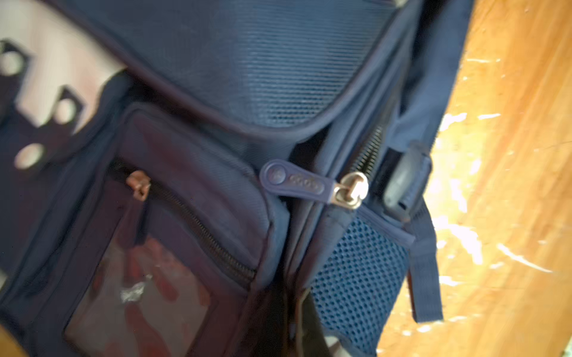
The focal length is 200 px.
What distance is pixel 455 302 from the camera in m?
0.19

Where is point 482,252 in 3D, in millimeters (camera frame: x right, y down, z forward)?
(179, 71, 187)

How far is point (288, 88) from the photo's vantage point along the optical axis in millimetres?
75

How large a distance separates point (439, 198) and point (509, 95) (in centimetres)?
11.4

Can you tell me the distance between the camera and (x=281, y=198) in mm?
83

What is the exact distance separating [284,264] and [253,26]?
8.8cm

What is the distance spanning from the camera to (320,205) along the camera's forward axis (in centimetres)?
7.9

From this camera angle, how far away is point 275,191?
0.258 feet

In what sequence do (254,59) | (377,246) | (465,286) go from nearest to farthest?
(254,59), (377,246), (465,286)

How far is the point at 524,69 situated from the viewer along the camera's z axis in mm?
191

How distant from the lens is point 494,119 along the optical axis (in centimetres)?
19.1

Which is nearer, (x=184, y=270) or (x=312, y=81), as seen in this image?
(x=312, y=81)

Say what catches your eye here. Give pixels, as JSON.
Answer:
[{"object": "mesh side pocket", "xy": [356, 278]}]

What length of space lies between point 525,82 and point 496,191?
10.2 cm

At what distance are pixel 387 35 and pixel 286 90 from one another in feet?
0.15

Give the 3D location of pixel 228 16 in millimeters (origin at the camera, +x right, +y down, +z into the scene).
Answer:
(-24, -56, 77)

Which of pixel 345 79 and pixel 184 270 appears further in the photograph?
pixel 184 270

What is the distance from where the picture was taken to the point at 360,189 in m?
0.08
